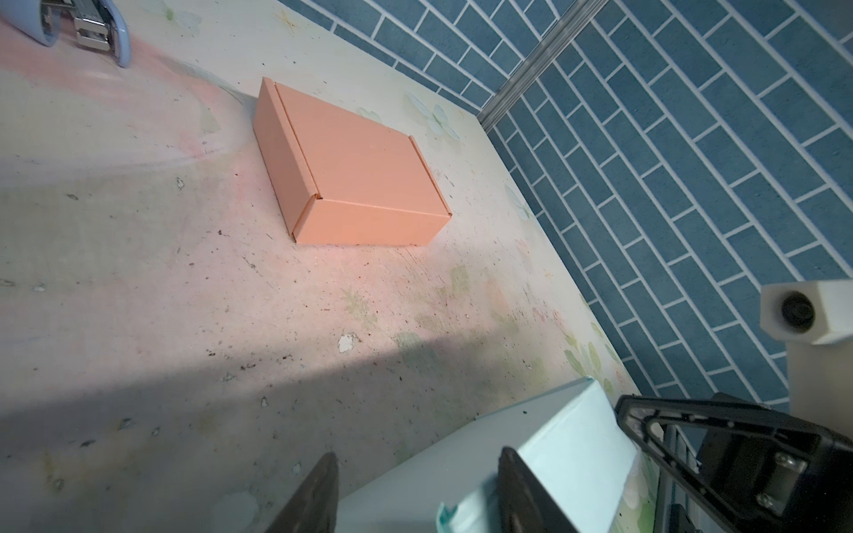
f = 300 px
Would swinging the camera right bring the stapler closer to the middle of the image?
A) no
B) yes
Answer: A
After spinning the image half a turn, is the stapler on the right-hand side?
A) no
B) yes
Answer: B
